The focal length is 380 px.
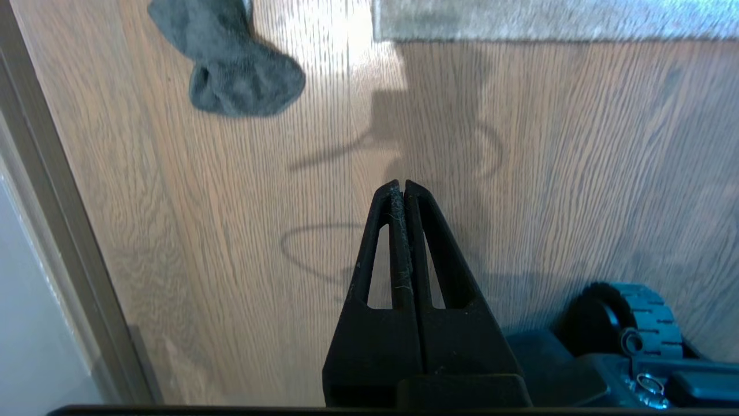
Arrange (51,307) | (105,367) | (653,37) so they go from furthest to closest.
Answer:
(105,367), (51,307), (653,37)

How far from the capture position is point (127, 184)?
1.660 feet

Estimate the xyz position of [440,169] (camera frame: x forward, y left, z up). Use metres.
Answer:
(0.485, -0.092, 0.059)

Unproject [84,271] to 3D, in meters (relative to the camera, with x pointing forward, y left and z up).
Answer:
(0.525, 0.398, -0.078)

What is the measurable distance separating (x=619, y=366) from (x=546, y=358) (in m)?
0.09

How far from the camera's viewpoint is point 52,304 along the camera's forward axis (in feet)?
1.62

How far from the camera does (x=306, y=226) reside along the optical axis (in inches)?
20.72

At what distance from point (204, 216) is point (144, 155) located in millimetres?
107

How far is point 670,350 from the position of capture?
42.6 cm

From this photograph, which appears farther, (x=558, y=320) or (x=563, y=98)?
(x=558, y=320)

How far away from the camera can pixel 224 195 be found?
509 millimetres

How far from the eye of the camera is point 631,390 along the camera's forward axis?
0.37 m

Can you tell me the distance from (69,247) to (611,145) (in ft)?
2.34

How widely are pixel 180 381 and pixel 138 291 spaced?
197mm

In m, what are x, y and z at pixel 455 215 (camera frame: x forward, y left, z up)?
(0.512, -0.118, -0.001)

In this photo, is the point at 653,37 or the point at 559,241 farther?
the point at 559,241

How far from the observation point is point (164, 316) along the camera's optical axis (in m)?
0.60

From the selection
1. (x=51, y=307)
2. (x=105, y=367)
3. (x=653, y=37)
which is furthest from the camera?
(x=105, y=367)

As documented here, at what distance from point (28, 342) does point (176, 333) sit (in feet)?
0.62

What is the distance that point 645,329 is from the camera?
0.43m

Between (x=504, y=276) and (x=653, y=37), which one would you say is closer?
(x=653, y=37)

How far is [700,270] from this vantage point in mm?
536

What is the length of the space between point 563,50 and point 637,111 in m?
0.12
